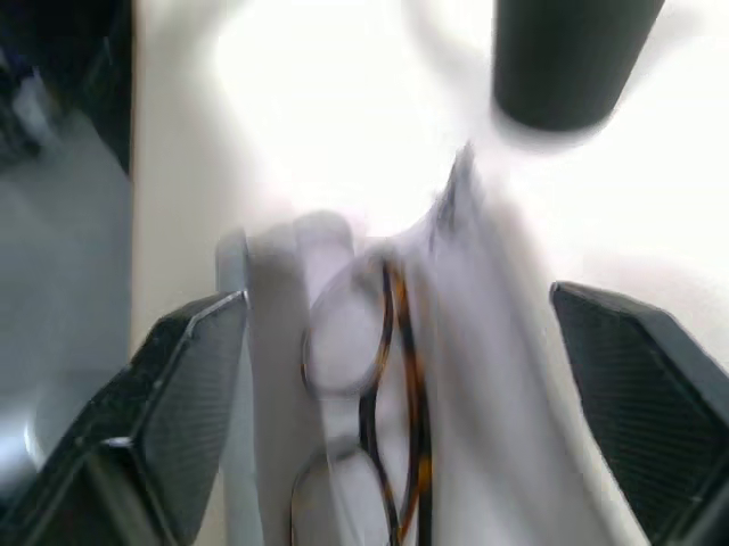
From where the picture was taken, the spot at x=168, y=413 is about 0.061 meters away.
In this photo, of the spot at x=529, y=139 and the spot at x=658, y=518, the one closer to the camera is the spot at x=658, y=518.
Of the spot at x=439, y=488 and the spot at x=537, y=137, the more remote from the camera is the spot at x=537, y=137.
